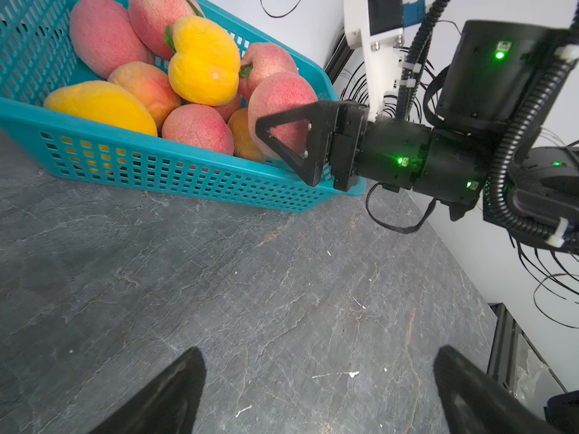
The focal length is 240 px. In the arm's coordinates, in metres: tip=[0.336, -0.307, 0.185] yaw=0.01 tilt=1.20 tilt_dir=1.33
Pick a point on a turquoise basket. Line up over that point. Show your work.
Turquoise basket: at (73, 156)
Going straight down, the gripper lands at: (210, 392)
Gap right in the picture ~ -0.158 m
Gap up in the picture ~ 0.143 m
Picture right, in the arm's axes = (cos(yaw), sin(yaw)) = (cos(0.01), sin(0.01)) = (1.000, 0.010)
Picture up, in the arm's axes = (-sin(yaw), cos(yaw)) = (-0.010, 1.000)
Move = gap right * picture right + gap up * picture up = -0.158 * (1.000, 0.010) + 0.143 * (-0.010, 1.000) = (-0.159, 0.141) m
Target = tip + move = (0.336, -0.307) + (-0.159, 0.141) = (0.177, -0.166) m
Distance to move = sqrt((-0.159)**2 + 0.141**2) = 0.213 m
Lined up to begin with (within 0.02 m)? 0.213 >= 0.02, so no
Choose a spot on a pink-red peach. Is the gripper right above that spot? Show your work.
Pink-red peach: at (283, 92)
Going straight down, the gripper lands at: (210, 392)
Gap right in the picture ~ -0.024 m (measured parallel to the ground, though from here the point appears right of the landing spot)
Gap up in the picture ~ 0.214 m
Picture right, in the arm's axes = (cos(yaw), sin(yaw)) = (cos(0.01), sin(0.01)) = (1.000, 0.010)
Picture up, in the arm's axes = (-sin(yaw), cos(yaw)) = (-0.010, 1.000)
Move = gap right * picture right + gap up * picture up = -0.024 * (1.000, 0.010) + 0.214 * (-0.010, 1.000) = (-0.026, 0.214) m
Target = tip + move = (0.336, -0.307) + (-0.026, 0.214) = (0.310, -0.093) m
Distance to move = sqrt((-0.026)**2 + 0.214**2) = 0.216 m
Lined up (within 0.02 m)? 0.216 >= 0.02, so no
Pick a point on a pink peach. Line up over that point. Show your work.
Pink peach: at (107, 44)
Going straight down, the gripper lands at: (210, 392)
Gap right in the picture ~ -0.194 m
Gap up in the picture ~ 0.279 m
Picture right, in the arm's axes = (cos(yaw), sin(yaw)) = (cos(0.01), sin(0.01)) = (1.000, 0.010)
Picture up, in the arm's axes = (-sin(yaw), cos(yaw)) = (-0.010, 1.000)
Move = gap right * picture right + gap up * picture up = -0.194 * (1.000, 0.010) + 0.279 * (-0.010, 1.000) = (-0.197, 0.277) m
Target = tip + move = (0.336, -0.307) + (-0.197, 0.277) = (0.139, -0.030) m
Distance to move = sqrt((-0.197)**2 + 0.277**2) = 0.340 m
Lined up to begin with (within 0.02 m)? 0.340 >= 0.02, so no
